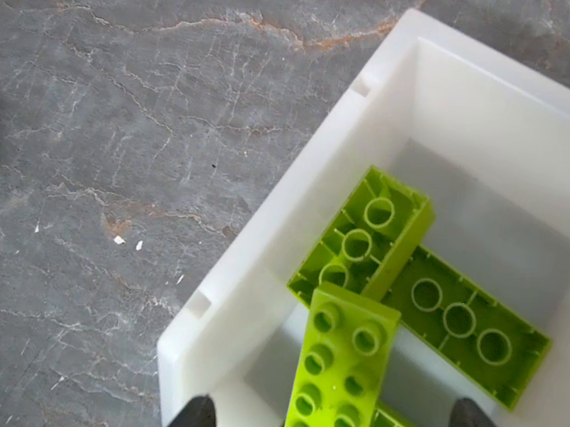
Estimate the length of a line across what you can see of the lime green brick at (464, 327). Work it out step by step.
Actual size ≈ 3.1 cm
Edges: (443, 357), (489, 295)
Size in the image = √((489 − 443)² + (357 − 295)²) = 77 px
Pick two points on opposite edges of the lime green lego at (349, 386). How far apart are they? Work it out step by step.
Actual size ≈ 3.0 cm
Edges: (297, 372), (378, 394)
Size in the image = √((378 − 297)² + (394 − 372)²) = 84 px
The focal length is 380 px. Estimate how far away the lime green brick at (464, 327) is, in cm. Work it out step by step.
Distance from the camera = focal length × actual size ÷ size in the image = 380 × 3.1 ÷ 77 = 15.3 cm
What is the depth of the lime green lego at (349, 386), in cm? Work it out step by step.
Distance from the camera = focal length × actual size ÷ size in the image = 380 × 3.0 ÷ 84 = 13.6 cm
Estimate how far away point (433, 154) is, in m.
0.202
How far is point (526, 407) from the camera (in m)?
0.140
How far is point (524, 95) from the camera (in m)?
0.126
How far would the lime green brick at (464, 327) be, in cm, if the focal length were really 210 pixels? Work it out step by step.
Distance from the camera = focal length × actual size ÷ size in the image = 210 × 3.1 ÷ 77 = 8.5 cm
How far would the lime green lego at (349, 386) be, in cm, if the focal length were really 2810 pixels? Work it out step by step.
Distance from the camera = focal length × actual size ÷ size in the image = 2810 × 3.0 ÷ 84 = 100.4 cm
